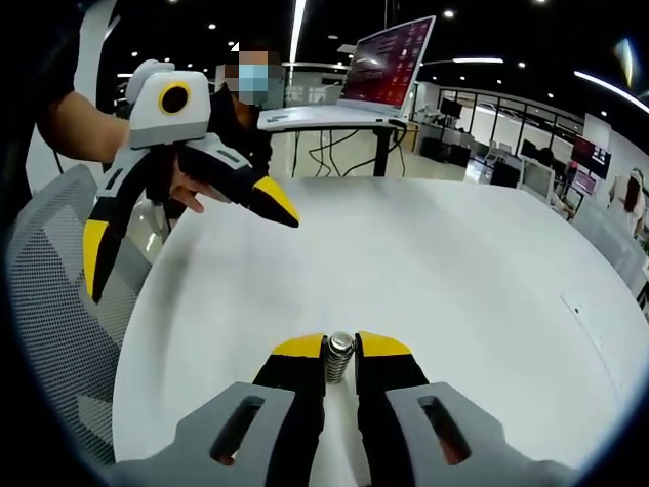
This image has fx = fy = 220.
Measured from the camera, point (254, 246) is 26.5 cm away.
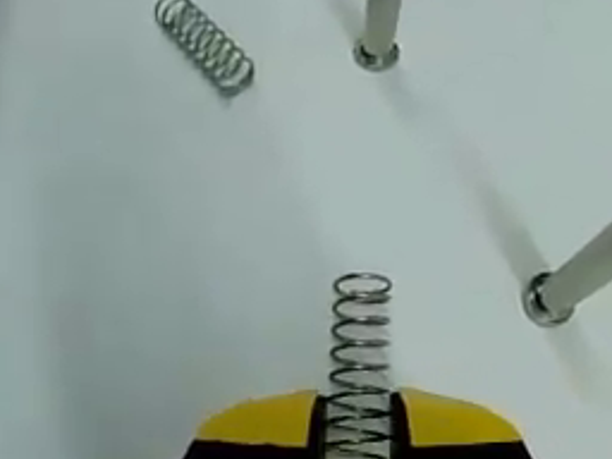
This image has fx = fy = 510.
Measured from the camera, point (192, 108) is 17.1 cm away.
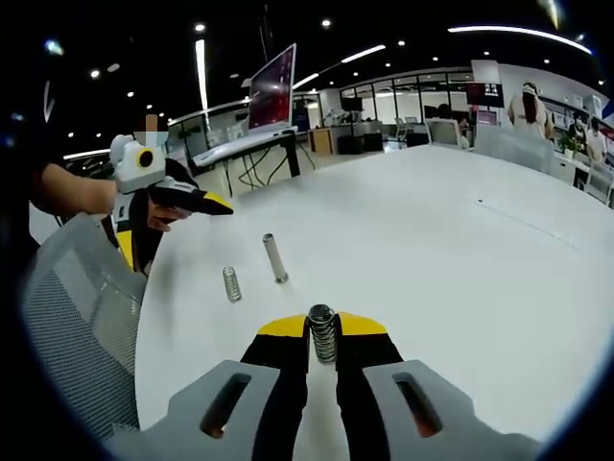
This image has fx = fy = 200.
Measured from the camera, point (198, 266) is 26.9 cm away.
